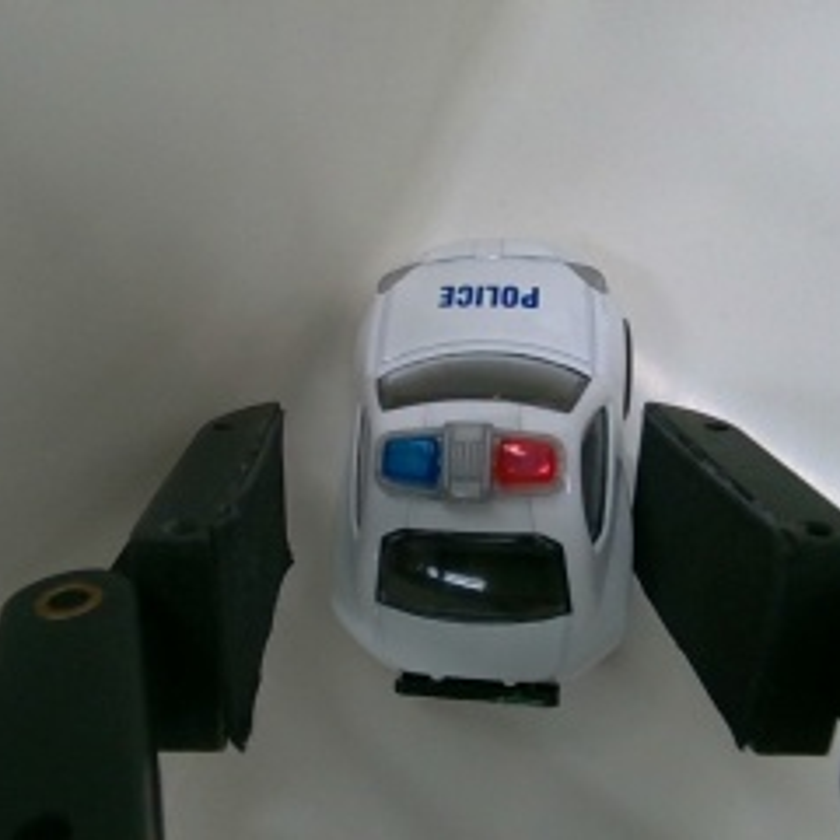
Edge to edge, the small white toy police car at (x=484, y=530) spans 3.1 cm.
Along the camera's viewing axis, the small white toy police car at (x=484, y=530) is 8.5 cm out.
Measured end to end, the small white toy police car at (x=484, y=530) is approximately 5.3 cm.
